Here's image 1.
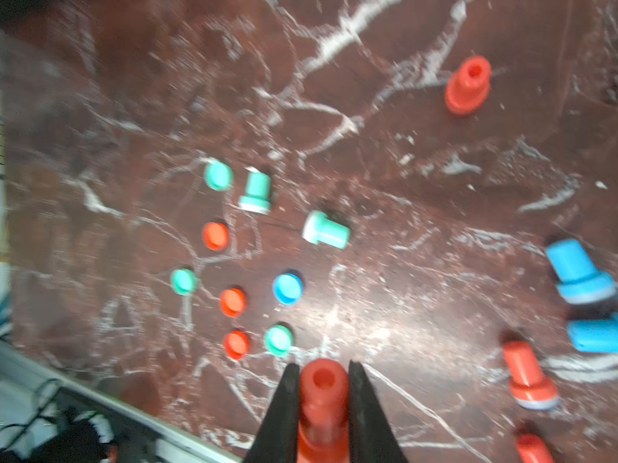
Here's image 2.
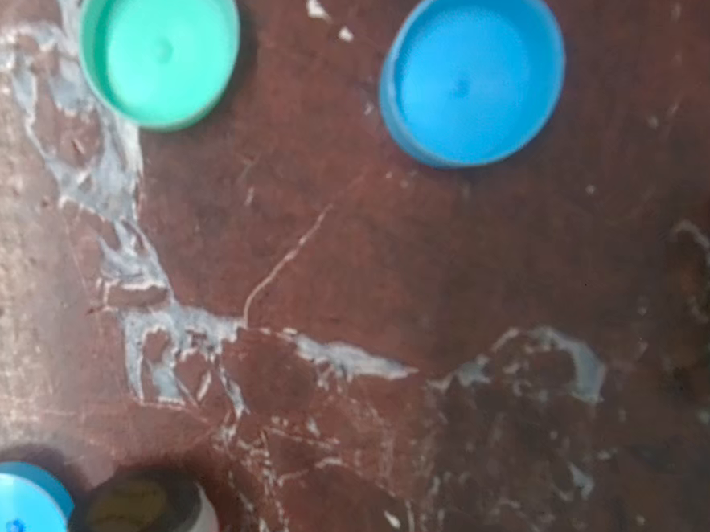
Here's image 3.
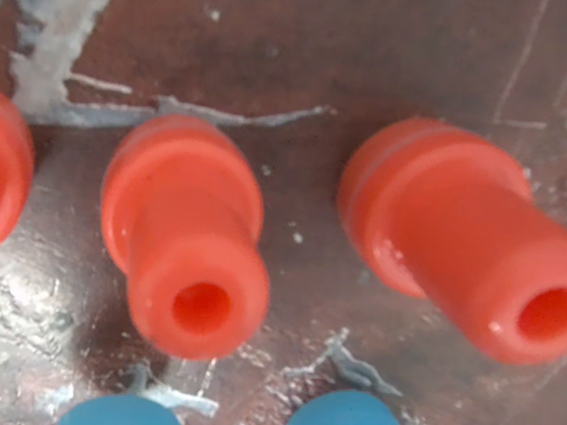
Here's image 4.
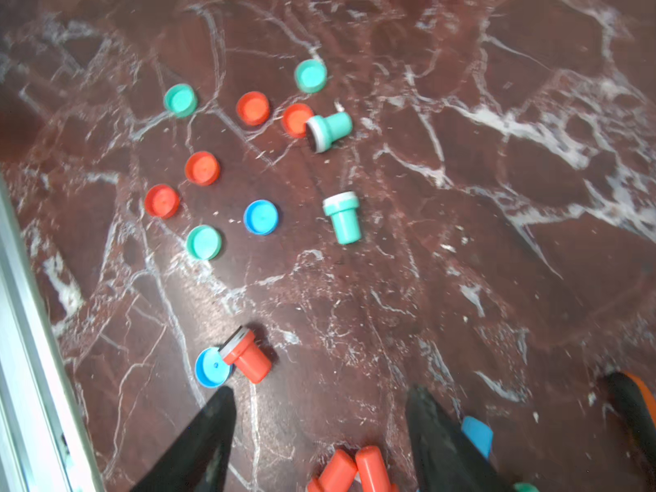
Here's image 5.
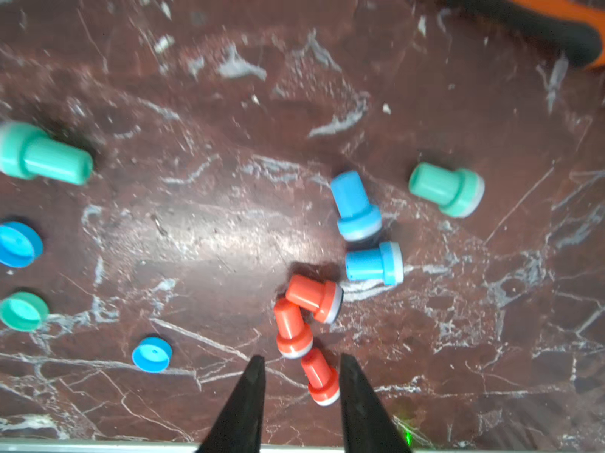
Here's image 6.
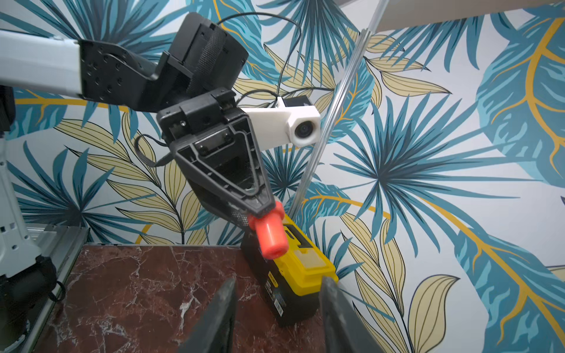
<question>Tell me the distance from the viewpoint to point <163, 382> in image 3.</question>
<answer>11.8 cm</answer>
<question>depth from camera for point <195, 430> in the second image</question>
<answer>9.9 cm</answer>
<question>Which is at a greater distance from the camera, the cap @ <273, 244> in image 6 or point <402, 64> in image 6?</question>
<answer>point <402, 64> in image 6</answer>
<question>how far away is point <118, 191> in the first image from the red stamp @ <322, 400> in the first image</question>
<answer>36.7 cm</answer>
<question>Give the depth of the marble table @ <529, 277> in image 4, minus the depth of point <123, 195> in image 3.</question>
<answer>13.4 cm</answer>
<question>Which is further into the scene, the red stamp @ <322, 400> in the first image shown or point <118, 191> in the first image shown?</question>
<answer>point <118, 191> in the first image shown</answer>
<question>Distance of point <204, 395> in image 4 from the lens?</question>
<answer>21.0 cm</answer>
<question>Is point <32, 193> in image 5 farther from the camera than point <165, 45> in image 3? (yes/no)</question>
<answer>yes</answer>
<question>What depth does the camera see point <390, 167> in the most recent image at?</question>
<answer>64.3 cm</answer>
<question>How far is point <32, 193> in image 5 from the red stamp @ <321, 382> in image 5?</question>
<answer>22.7 cm</answer>
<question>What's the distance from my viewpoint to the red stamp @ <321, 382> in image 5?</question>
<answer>20.0 cm</answer>
